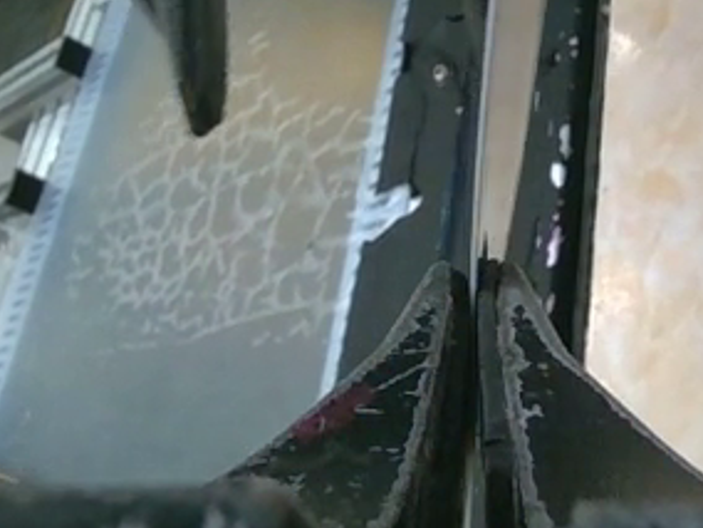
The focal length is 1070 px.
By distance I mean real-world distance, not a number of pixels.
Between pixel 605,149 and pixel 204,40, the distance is 0.278 m.
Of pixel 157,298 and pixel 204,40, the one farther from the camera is pixel 157,298.
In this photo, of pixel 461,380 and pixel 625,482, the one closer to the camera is pixel 625,482.
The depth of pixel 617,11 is 0.435 m.
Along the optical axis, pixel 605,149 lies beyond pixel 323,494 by 0.336 m.
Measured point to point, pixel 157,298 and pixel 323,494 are 0.569 m apart.
